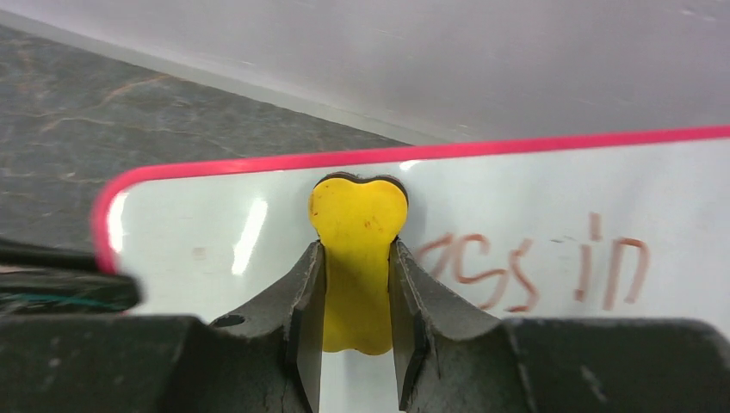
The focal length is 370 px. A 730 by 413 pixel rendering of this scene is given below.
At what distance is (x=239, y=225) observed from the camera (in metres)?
0.145

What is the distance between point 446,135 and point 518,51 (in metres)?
0.120

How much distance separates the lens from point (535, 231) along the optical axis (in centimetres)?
16.0

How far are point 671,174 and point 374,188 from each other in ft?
0.436

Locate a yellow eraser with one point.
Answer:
(358, 206)

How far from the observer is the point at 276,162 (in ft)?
0.487

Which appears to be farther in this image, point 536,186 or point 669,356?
point 536,186

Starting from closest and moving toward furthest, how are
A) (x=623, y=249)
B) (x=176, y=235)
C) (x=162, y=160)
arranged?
(x=176, y=235)
(x=623, y=249)
(x=162, y=160)

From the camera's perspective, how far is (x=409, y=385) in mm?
82

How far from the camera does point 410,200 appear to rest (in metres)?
0.151

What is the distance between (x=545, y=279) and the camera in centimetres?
16.7

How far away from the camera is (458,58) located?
1.066ft

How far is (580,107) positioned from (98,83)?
1.671 feet

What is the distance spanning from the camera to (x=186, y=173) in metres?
0.145

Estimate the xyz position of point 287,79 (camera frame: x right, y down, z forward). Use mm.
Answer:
(-85, -146, 421)

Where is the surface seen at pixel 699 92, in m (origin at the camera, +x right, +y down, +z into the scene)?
(0.253, -0.087, 0.278)

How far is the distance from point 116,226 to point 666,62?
1.173 ft

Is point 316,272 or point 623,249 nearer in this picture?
point 316,272
